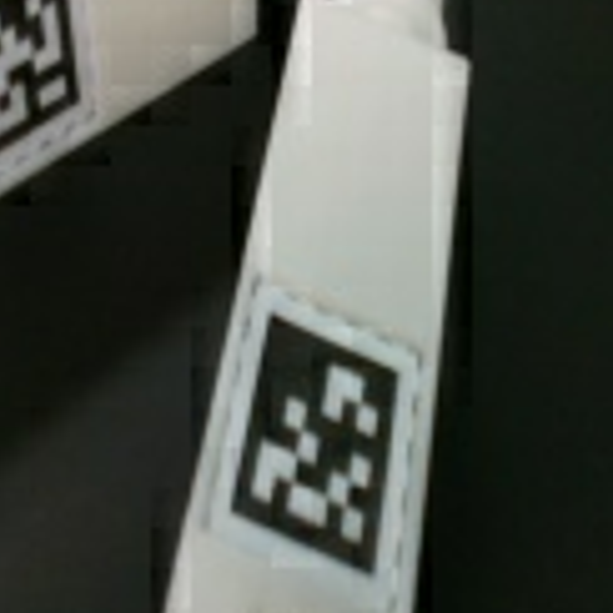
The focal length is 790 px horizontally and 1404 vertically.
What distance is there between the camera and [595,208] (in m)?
0.174

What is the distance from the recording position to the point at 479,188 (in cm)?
17.3

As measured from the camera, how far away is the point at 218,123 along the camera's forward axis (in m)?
0.171

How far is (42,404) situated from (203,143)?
0.046 m

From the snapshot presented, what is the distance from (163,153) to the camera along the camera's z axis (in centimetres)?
16.6

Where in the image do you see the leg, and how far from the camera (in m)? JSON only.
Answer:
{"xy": [319, 449], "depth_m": 0.109}

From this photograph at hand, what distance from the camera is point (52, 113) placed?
0.158m

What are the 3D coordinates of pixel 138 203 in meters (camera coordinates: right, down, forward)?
(-0.033, -0.011, 0.161)

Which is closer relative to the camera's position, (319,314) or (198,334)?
(319,314)

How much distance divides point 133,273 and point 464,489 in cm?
6.7

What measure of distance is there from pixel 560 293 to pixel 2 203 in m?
0.112

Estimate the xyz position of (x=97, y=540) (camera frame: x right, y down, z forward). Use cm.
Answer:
(-3.5, 2.2, 13.4)

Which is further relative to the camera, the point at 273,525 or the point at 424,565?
the point at 424,565

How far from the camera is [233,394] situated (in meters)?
0.111

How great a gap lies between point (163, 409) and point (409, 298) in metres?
0.049

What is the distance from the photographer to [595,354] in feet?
0.522

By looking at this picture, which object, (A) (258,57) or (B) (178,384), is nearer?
(B) (178,384)

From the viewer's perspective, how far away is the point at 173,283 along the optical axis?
0.154 m
